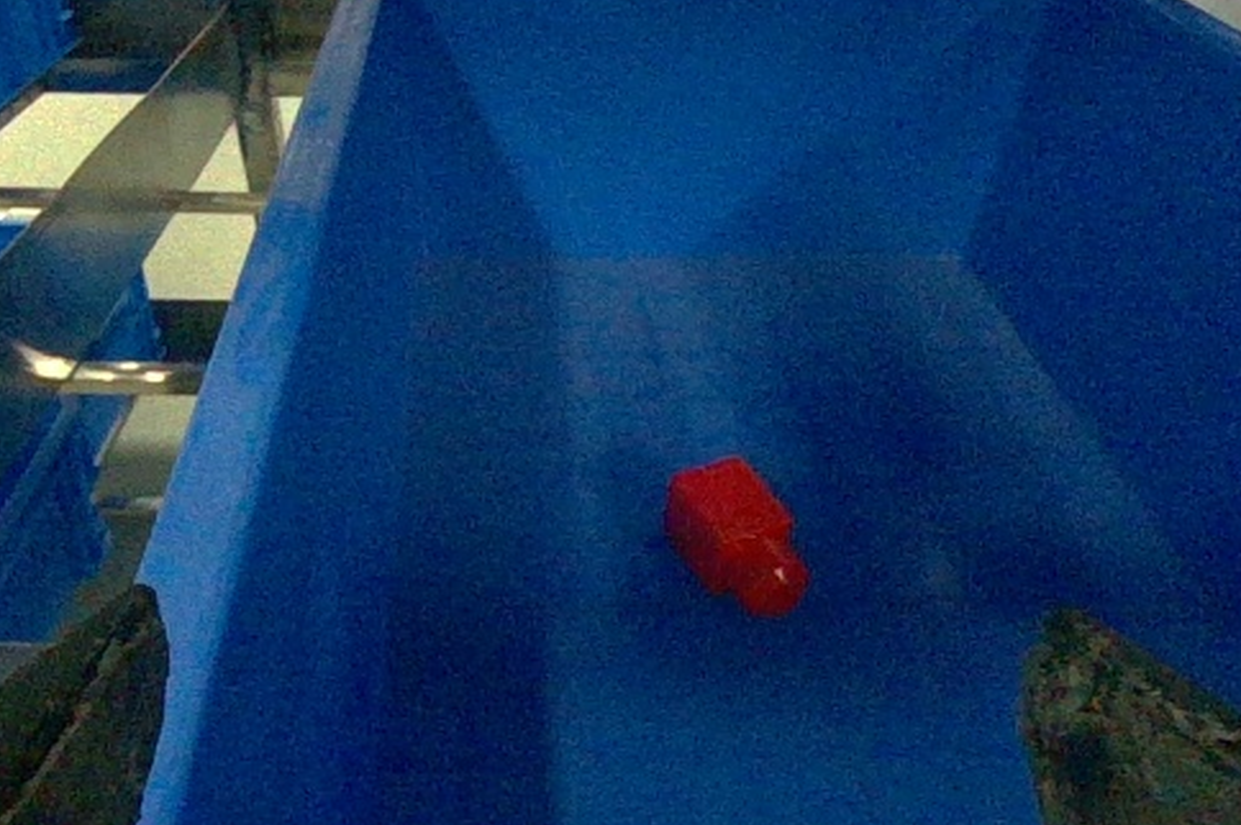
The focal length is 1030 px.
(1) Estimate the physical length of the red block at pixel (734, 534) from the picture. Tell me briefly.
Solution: Best guess, 2.5 inches.
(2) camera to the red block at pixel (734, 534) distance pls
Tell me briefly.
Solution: It's about 14.5 inches away.
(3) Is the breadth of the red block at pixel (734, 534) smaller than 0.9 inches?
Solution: No
